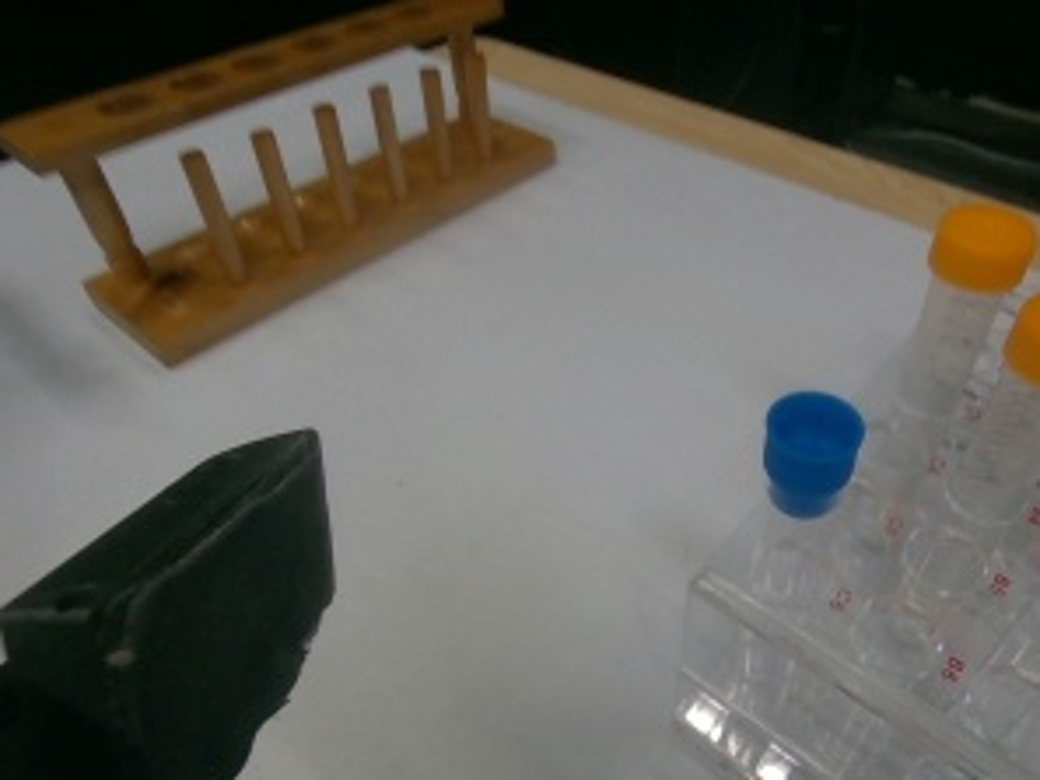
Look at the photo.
Operator: Suppose the lens faces south horizontally: is the blue cap seen at [817, 428] more to the east or west of the image centre?
Robot: west
Operator: To slide the blue cap seen at [817, 428] toward the centre of the photo, which side of it should you push on, right or left?
Robot: right
